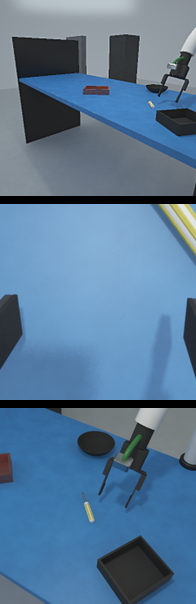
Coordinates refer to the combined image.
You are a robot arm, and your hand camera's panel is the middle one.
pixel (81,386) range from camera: 19.3 cm
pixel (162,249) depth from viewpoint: 19.1 cm
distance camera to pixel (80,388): 19.3 cm
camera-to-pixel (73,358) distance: 19.2 cm
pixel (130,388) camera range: 19.5 cm
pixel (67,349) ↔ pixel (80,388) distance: 2.6 cm
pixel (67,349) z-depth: 19.1 cm
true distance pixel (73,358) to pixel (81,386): 1.9 cm
